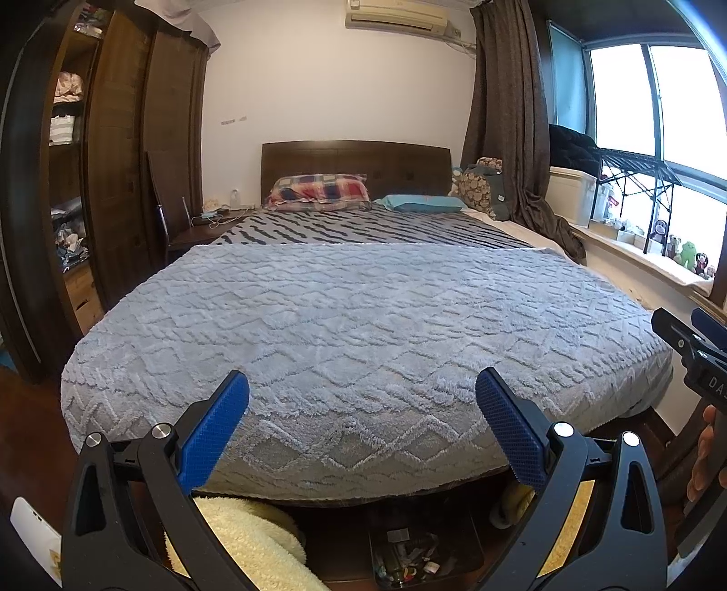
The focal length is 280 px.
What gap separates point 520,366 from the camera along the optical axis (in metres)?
0.372

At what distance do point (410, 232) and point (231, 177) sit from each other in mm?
1588

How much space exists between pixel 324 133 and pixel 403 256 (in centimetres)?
157.6

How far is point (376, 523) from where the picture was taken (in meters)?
0.516

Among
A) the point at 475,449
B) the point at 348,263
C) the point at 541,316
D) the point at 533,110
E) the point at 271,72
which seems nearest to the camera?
the point at 475,449

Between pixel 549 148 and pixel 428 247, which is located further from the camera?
pixel 549 148

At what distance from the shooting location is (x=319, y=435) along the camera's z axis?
0.978 feet

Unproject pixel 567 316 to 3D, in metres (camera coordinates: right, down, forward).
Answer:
(0.459, 0.052, 0.512)

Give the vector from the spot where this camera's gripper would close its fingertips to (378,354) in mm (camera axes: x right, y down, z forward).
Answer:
(21, 55, 273)

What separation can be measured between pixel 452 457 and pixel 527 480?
1.025 feet

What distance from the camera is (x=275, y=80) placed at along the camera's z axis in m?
1.633

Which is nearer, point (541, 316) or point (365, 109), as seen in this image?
point (541, 316)

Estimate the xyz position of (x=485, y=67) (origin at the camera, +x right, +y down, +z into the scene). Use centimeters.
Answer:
(97.2, -182.1, 155.2)

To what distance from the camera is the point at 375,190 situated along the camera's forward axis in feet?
6.672

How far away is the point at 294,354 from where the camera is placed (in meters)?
0.393

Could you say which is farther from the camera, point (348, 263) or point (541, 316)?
point (348, 263)

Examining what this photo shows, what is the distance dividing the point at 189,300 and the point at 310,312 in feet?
0.915

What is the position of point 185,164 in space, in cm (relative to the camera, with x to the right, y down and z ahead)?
(-135.3, -97.1, 164.2)

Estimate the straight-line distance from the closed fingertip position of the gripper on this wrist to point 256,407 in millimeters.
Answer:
240

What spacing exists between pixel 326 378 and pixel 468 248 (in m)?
0.788

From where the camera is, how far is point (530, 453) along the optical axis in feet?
0.213

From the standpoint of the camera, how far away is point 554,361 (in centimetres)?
37.7

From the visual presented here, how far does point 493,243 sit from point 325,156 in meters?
1.405

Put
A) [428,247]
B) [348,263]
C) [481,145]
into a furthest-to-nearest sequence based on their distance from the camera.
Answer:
[481,145]
[428,247]
[348,263]

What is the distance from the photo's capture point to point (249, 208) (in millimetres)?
1964

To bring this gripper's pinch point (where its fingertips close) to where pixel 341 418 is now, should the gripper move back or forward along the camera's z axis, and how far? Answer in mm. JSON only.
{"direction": "forward", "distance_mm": 179}

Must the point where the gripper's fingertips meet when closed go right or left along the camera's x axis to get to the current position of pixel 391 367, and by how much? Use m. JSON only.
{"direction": "right", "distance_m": 0.038}
